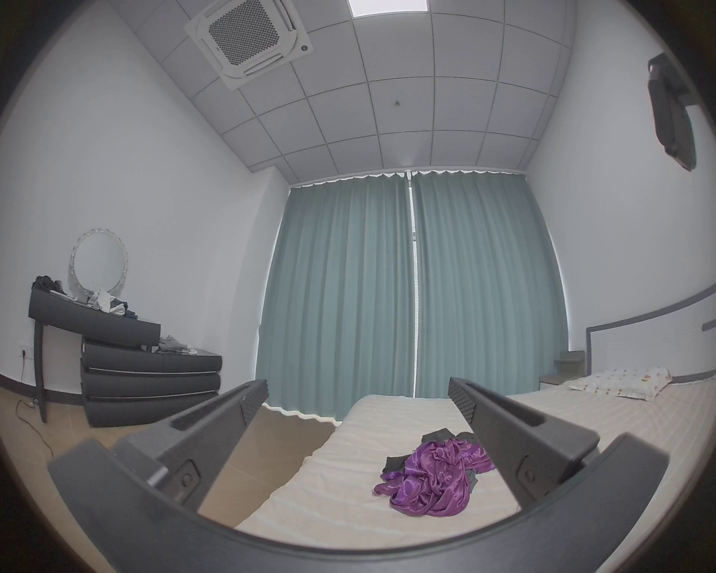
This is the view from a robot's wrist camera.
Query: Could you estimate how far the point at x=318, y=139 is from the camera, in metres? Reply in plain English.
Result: Looks like 1.85 m.
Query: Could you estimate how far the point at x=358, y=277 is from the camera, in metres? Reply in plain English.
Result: Looks like 1.95 m.
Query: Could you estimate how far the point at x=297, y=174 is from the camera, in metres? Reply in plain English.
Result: Looks like 2.39 m.
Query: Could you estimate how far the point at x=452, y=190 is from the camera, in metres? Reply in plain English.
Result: Looks like 2.01 m.
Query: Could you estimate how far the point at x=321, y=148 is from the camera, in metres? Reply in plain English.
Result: Looks like 1.98 m.
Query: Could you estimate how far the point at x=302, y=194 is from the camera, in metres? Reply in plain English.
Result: Looks like 2.51 m.
